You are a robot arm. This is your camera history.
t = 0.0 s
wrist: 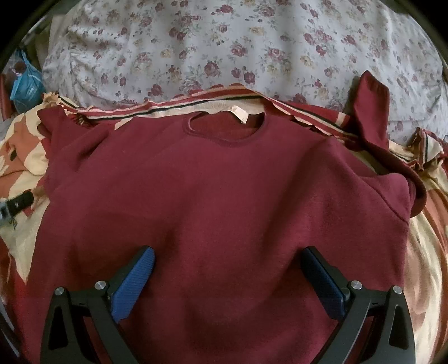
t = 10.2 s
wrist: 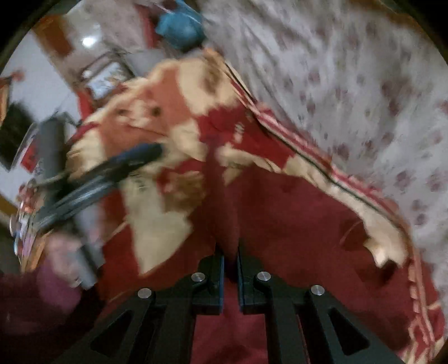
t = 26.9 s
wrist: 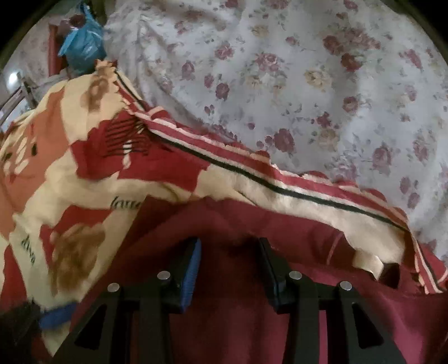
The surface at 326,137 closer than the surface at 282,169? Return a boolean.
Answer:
True
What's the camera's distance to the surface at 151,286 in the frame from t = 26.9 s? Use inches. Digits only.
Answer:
2.8
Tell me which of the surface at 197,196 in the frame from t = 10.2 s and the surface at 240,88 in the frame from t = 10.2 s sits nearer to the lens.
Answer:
surface at 197,196 in the frame from t = 10.2 s
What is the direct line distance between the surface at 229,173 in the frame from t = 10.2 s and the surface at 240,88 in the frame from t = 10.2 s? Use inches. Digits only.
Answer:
8.9
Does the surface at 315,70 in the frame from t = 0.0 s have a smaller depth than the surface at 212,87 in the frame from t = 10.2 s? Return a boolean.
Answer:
True
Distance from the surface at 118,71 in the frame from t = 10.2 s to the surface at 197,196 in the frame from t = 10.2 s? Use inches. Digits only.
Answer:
51.9
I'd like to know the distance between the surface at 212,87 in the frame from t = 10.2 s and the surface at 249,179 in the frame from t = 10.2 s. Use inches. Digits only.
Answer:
10.0
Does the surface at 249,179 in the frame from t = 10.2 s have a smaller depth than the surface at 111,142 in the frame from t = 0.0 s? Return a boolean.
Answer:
False
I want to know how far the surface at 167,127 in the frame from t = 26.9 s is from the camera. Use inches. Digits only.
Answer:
8.3
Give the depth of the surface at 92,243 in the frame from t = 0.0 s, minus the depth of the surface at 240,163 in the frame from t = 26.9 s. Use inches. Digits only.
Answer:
-3.5
